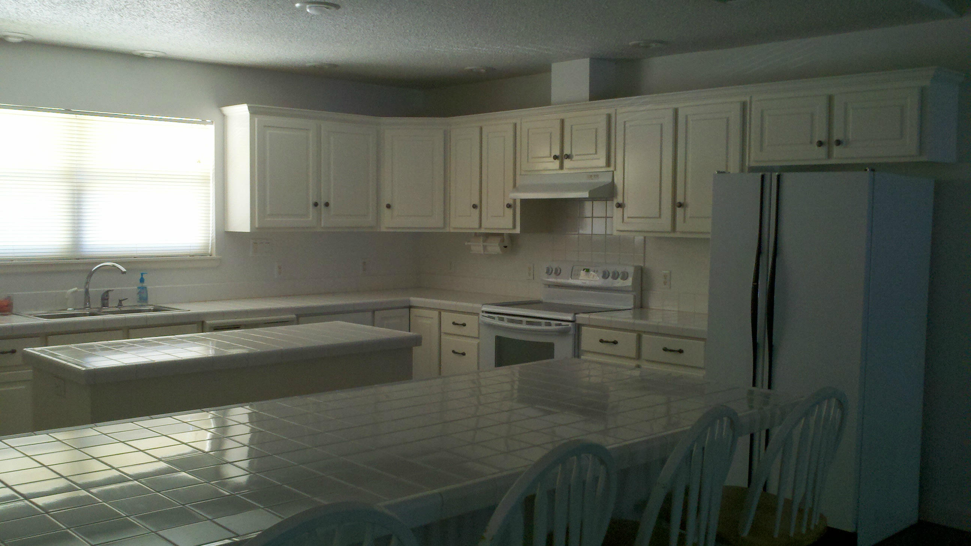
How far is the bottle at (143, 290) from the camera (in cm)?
494.4
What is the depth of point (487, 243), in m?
5.540
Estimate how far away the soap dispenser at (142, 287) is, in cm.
494.4
